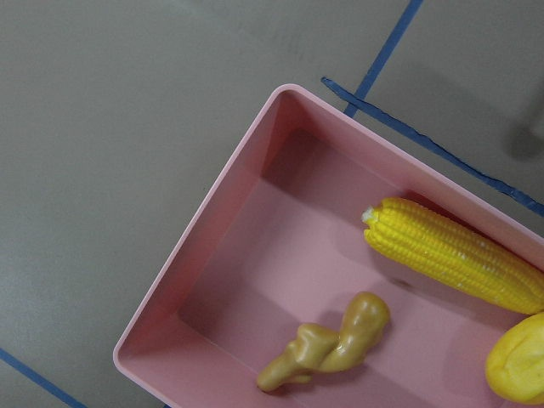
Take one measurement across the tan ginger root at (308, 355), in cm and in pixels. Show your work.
True span ≈ 13.3 cm
Opposite edges: (257, 384), (389, 312)
Apparent span = sqrt((389 - 257)^2 + (384 - 312)^2) = 150 px
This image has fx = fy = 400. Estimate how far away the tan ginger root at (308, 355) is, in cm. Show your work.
Distance from the camera = focal length * true span / apparent span = 400 * 13.3 / 150 = 35.5 cm
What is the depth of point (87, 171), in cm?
39.0
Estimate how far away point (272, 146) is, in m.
0.34
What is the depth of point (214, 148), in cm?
37.6
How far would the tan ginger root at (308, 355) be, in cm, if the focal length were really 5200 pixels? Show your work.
Distance from the camera = focal length * true span / apparent span = 5200 * 13.3 / 150 = 461.1 cm
